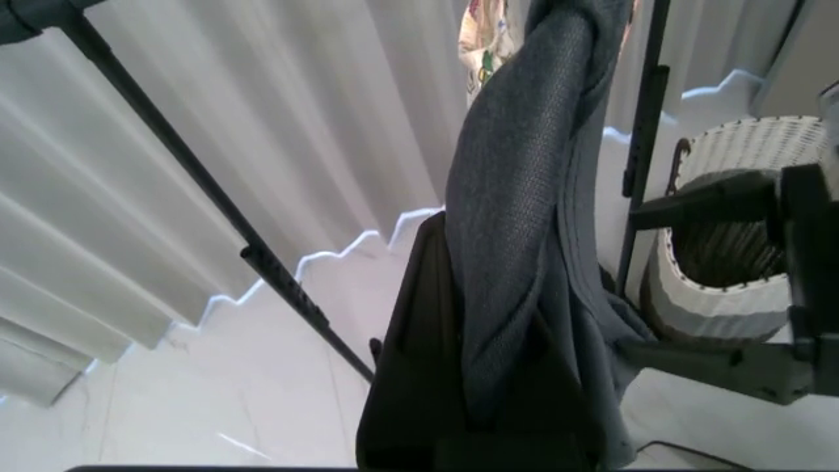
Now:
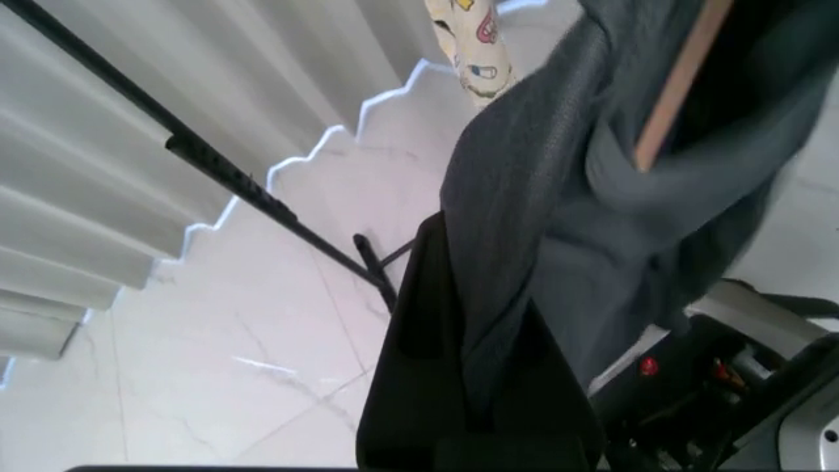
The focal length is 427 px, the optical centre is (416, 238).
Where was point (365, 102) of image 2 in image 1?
[403, 214]
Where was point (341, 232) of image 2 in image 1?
[358, 333]
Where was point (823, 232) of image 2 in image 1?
[835, 431]
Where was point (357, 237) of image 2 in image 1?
[373, 342]
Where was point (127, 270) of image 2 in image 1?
[144, 328]
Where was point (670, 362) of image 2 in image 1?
out of view
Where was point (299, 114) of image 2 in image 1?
[342, 215]
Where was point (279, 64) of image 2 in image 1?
[336, 172]
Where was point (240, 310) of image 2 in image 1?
[243, 391]
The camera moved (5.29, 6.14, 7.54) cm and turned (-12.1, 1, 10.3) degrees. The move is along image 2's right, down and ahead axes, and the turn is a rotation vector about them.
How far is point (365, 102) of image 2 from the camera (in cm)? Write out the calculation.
Match in image 1: (403, 214)
Lens distortion: small
With the camera's turn undone = (403, 214) rotated by (12.1, -1, -10.3) degrees = (382, 125)
Shift in y = 125 − 102 = 23 px
Pixels from centre = 125 − 238 = -113 px
Depth = (focal length × move down − pixels from centre × move ahead) ÷ shift = (427 × 6.14 − (-113) × 7.54) ÷ 23 = (2621.78 − (-852.02)) ÷ 23 = 3473.8 ÷ 23 = 151.0 cm
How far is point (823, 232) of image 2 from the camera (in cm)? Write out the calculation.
Match in image 1: (835, 431)
Lens distortion: small
With the camera's turn undone = (835, 431) rotated by (12.1, -1, -10.3) degrees = (818, 259)
Shift in y = 259 − 232 = 27 px
Pixels from centre = 259 − 238 = 21 px
Depth = (focal length × move down − pixels from centre × move ahead) ÷ shift = (427 × 6.14 − 21 × 7.54) ÷ 27 = (2621.78 − 158.34) ÷ 27 = 2463.44 ÷ 27 = 91.2 cm
